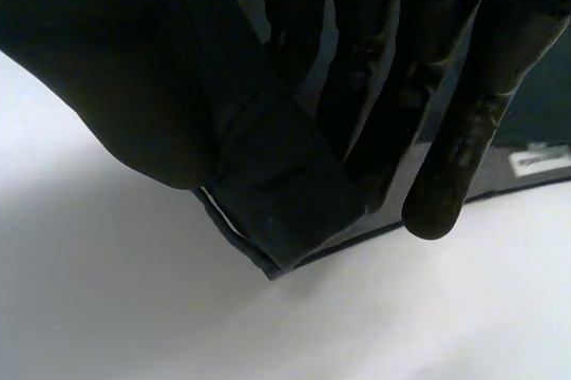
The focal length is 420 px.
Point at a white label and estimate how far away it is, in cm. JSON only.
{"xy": [540, 162], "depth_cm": 28.9}
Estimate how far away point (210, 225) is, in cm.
18.4
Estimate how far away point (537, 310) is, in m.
0.26
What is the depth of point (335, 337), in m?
0.20
